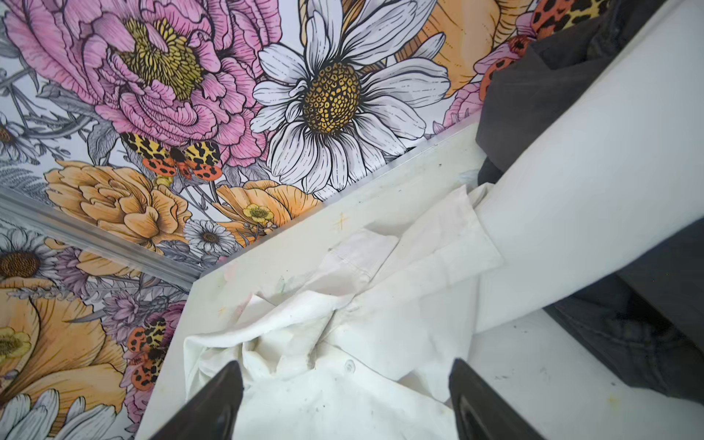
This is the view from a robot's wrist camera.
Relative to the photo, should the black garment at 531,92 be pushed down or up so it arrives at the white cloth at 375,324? down
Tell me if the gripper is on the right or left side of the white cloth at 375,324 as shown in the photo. left
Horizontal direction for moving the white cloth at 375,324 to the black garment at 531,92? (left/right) right
